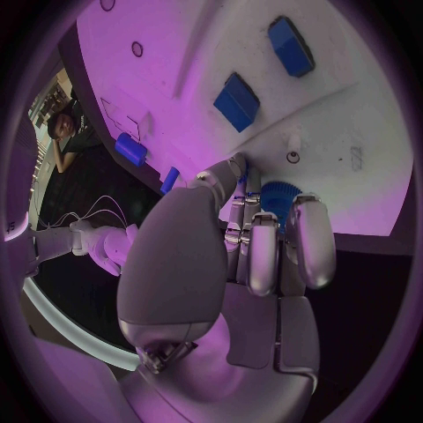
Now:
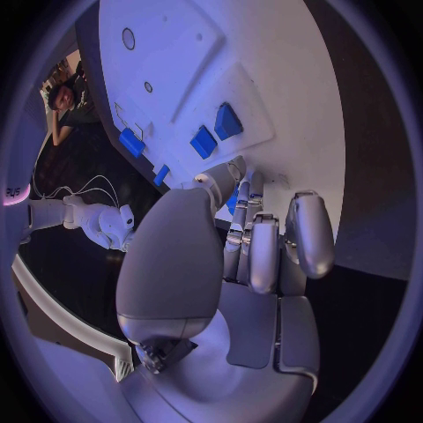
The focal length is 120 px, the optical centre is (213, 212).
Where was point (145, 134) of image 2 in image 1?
[143, 131]
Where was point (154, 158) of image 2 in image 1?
[159, 163]
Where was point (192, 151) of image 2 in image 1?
[211, 134]
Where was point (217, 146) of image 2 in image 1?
[257, 111]
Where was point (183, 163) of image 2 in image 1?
[197, 159]
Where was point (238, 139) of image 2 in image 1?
[299, 89]
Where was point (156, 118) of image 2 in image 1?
[154, 101]
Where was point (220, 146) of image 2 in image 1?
[264, 109]
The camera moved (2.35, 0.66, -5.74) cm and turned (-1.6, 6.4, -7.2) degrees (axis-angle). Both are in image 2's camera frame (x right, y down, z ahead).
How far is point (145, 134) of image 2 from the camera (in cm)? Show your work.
In image 1: (143, 131)
Lens distortion: too large to triangulate
Depth: about 17.5 cm
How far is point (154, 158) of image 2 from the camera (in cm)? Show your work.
In image 1: (159, 163)
Lens distortion: too large to triangulate
Depth: about 27.5 cm
